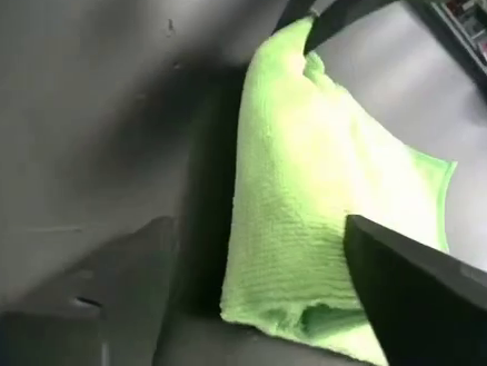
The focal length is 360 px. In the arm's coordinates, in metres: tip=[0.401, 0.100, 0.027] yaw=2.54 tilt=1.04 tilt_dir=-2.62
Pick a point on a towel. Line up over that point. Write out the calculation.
Towel: pixel (312, 210)
Where the gripper would land: (232, 239)
Error right in the image ≈ 0.014 m
Error up in the image ≈ 0.006 m
Image right, in the arm's axes = (cos(yaw), sin(yaw)) = (cos(2.54), sin(2.54)) = (-0.824, 0.566)
Image up, in the arm's axes = (-sin(yaw), cos(yaw)) = (-0.566, -0.824)
Move = error right · image right + error up · image up = 0.014 · (-0.824, 0.566) + 0.006 · (-0.566, -0.824) = (-0.015, 0.003) m
Goal = tip + move = (0.401, 0.100) + (-0.015, 0.003) = (0.386, 0.103) m
Distance to move = √((-0.015)² + 0.003²) = 0.015 m
Already lined up (within 0.02 m)? 0.015 < 0.02, so yes
